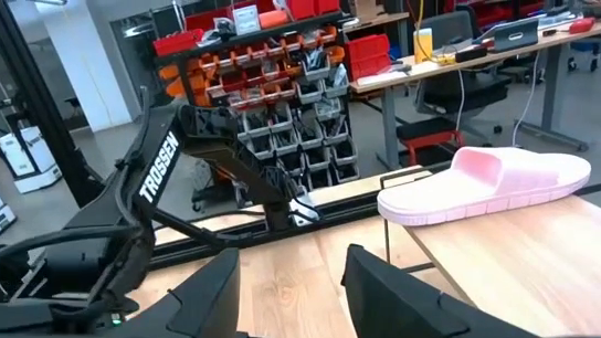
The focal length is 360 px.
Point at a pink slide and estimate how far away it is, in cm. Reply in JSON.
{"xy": [487, 182], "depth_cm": 43.4}
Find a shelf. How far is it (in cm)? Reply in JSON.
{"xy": [520, 265], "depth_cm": 35.1}
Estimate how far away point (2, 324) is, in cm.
21.9
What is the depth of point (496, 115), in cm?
299.6
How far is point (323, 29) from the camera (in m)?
2.10
